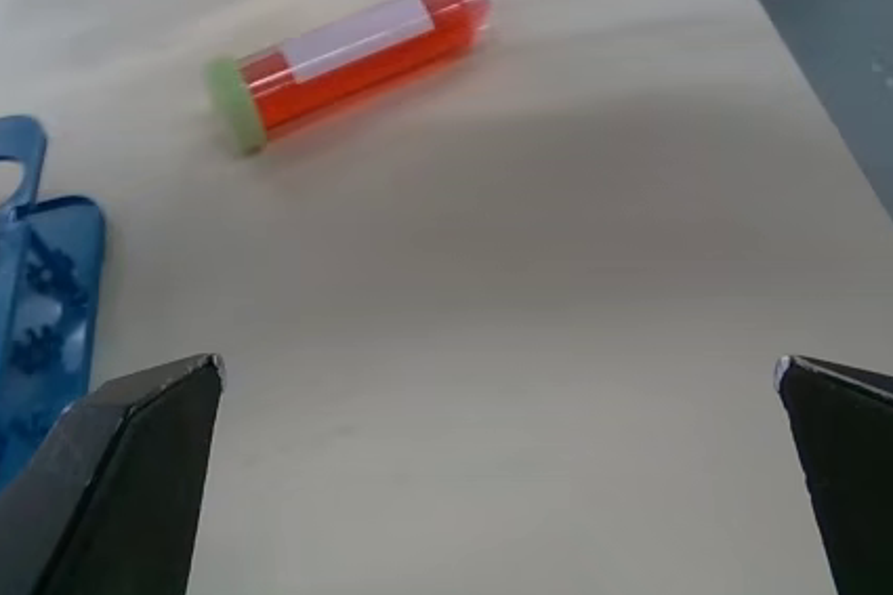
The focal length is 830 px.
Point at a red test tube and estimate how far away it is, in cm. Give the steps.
Pixel: (270, 89)
Edges: (340, 19), (373, 90)
Apparent size = √((373 − 340)² + (90 − 19)²) = 78 px
Physical size ≈ 2.8 cm
Distance = focal length × physical size / apparent size = 830 × 2.8 / 78 = 29.8 cm
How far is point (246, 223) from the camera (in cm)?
29.6
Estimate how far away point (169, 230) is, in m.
0.302
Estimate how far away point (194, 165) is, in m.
0.320
